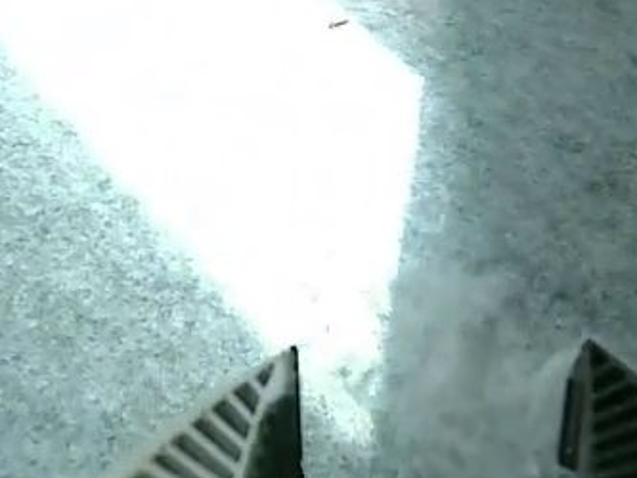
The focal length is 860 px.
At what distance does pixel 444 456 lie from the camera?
0.239 meters

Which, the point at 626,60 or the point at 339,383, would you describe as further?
the point at 626,60

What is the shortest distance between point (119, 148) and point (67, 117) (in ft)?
0.067

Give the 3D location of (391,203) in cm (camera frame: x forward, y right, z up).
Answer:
(27.7, 2.3, 1.1)

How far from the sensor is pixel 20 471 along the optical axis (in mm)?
232

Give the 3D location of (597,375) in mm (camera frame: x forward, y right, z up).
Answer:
(113, 37, -18)

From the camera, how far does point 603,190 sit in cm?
28.6

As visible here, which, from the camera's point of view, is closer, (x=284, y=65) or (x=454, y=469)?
(x=454, y=469)

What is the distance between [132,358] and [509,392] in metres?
0.108

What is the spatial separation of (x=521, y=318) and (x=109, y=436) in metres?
0.123

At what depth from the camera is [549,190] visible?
28.4 cm

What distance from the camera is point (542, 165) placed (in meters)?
0.289

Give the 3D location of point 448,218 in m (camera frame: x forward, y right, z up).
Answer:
(0.275, 0.042, 0.006)

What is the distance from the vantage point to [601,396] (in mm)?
109

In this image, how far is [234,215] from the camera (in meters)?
0.273

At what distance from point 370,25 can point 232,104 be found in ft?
0.202

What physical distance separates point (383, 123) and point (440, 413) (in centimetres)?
10.3

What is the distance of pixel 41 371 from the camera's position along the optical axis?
24.5cm

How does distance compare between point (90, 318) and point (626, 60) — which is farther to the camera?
point (626, 60)

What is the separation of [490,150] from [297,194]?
6.9cm

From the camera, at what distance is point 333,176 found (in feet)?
0.923
